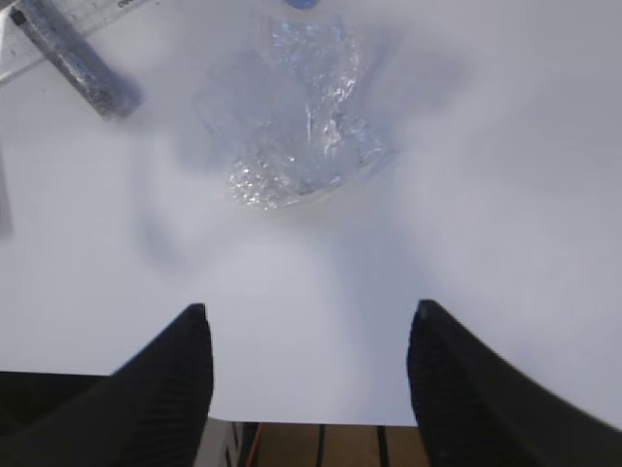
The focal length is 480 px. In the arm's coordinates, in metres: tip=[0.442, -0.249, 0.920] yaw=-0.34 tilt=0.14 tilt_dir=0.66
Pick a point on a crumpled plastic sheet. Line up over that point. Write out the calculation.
Crumpled plastic sheet: at (301, 126)
Where the gripper would land: (286, 198)
Error right in the image ≈ 0.007 m
Error up in the image ≈ 0.035 m
Image right, in the arm's axes = (cos(yaw), sin(yaw)) = (cos(-0.34), sin(-0.34)) = (0.943, -0.333)
Image up, in the arm's axes = (-sin(yaw), cos(yaw)) = (0.333, 0.943)
Move = error right · image right + error up · image up = 0.007 · (0.943, -0.333) + 0.035 · (0.333, 0.943) = (0.018, 0.031) m
Goal = tip + move = (0.442, -0.249) + (0.018, 0.031) = (0.460, -0.218) m
Distance to move = √(0.018² + 0.031²) = 0.036 m
Lined up to begin with (within 0.02 m)? 0.036 ≥ 0.02, so no
